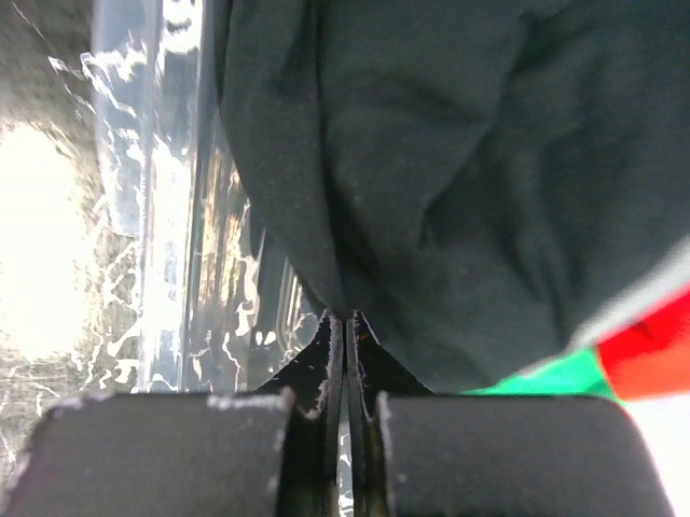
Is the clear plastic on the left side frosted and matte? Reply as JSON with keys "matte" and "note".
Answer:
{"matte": false, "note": "the clear plastic is shiny, with bright reflections"}
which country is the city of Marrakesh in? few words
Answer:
Morocco, in North Africa
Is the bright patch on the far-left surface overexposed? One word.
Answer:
Yes
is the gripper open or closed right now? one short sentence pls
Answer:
The gripper is closed, with its fingertips together.
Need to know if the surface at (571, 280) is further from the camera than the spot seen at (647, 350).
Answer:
no
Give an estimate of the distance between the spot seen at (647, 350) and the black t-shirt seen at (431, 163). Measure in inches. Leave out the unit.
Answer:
5.1
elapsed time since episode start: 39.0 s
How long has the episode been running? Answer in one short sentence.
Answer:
The episode has been running for 39.0 s.
